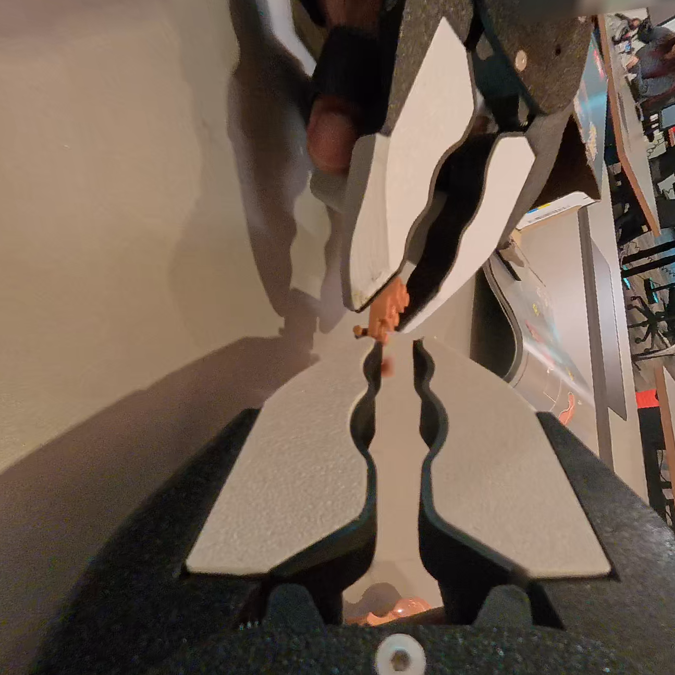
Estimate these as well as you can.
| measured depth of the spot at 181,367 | 15.4 centimeters. |
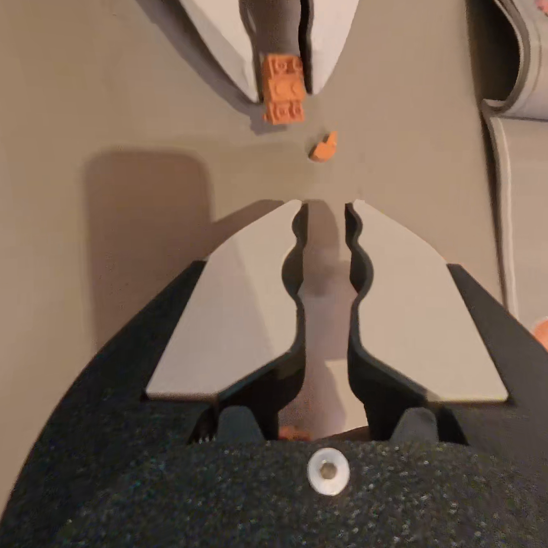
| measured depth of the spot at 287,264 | 9.6 centimeters. |
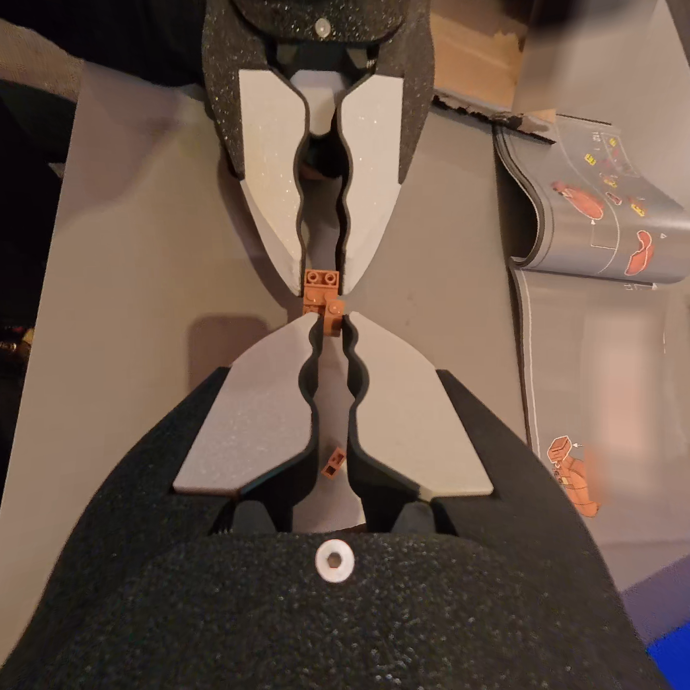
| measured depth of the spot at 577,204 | 22.8 centimeters. |
